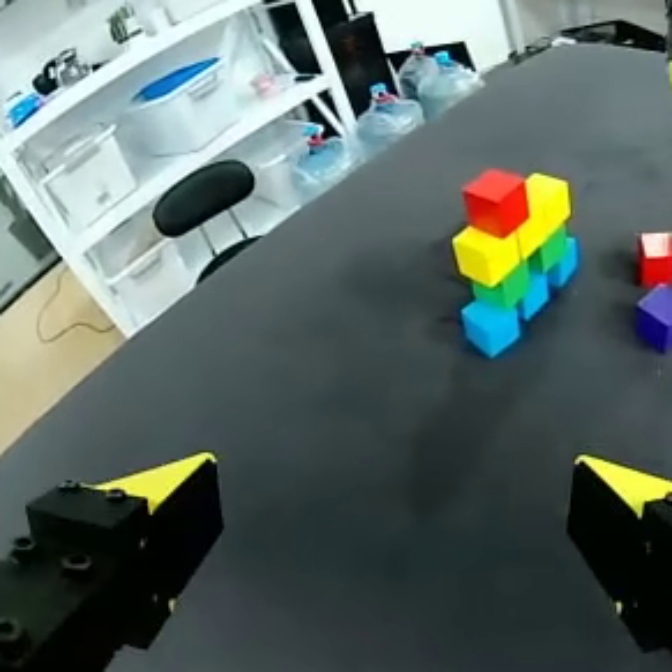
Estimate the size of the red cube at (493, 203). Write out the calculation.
Physical span ~ 4.0 cm
Opposite edges: (465, 203), (527, 203)
Span in pixels = 527 - 465 = 62 px
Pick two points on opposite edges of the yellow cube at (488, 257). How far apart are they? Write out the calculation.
Physical span ~ 4.3 cm
Opposite edges: (453, 250), (516, 264)
Span in pixels = sqrt((516 - 453)**2 + (264 - 250)**2) = 65 px
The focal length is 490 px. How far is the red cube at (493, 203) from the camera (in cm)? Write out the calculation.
Depth = focal length * physical span / span in pixels = 490 * 4.0 / 62 = 31.6 cm
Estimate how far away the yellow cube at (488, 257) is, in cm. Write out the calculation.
Depth = focal length * physical span / span in pixels = 490 * 4.3 / 65 = 32.4 cm
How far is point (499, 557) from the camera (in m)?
0.243
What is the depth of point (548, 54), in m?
0.804
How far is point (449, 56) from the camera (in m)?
2.083
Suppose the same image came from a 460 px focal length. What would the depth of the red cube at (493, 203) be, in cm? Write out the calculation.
Depth = focal length * physical span / span in pixels = 460 * 4.0 / 62 = 29.7 cm
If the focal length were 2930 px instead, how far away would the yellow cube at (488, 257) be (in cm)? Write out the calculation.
Depth = focal length * physical span / span in pixels = 2930 * 4.3 / 65 = 193.8 cm
